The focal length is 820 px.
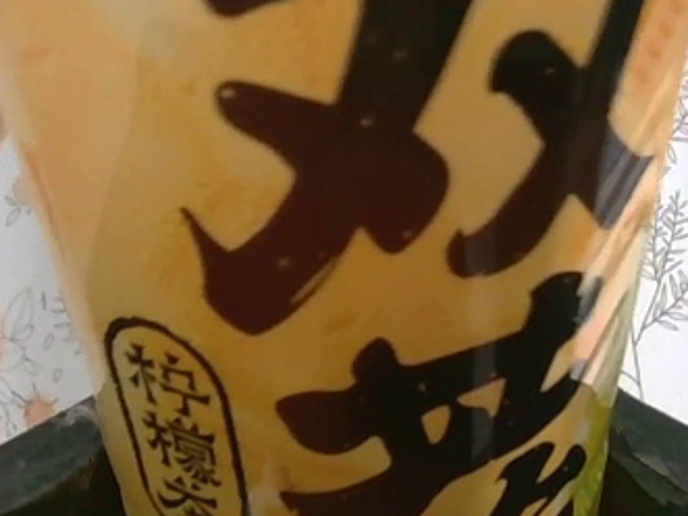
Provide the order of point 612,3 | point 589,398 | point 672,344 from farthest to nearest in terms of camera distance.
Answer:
point 672,344
point 589,398
point 612,3

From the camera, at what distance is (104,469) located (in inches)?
3.50

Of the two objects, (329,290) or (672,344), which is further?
(672,344)

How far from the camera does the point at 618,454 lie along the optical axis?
0.288 feet

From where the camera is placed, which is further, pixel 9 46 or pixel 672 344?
pixel 672 344

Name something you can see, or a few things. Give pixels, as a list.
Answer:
- clear orange-labelled plastic bottle [354,221]

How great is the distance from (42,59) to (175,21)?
0.012 metres

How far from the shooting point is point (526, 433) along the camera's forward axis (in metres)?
0.067

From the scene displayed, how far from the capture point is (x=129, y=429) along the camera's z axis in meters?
0.072

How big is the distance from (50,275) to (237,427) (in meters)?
0.339

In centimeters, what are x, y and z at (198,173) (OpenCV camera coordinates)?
(-0.9, -0.5, 5.3)

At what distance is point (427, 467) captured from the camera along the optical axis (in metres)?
0.066

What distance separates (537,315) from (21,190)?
0.364m

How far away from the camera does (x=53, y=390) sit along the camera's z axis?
0.376 meters

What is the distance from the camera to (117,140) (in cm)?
5.4

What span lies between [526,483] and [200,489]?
0.093ft

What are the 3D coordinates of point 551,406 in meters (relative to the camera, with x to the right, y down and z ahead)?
(0.017, 0.012, 0.067)

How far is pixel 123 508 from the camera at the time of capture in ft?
0.303
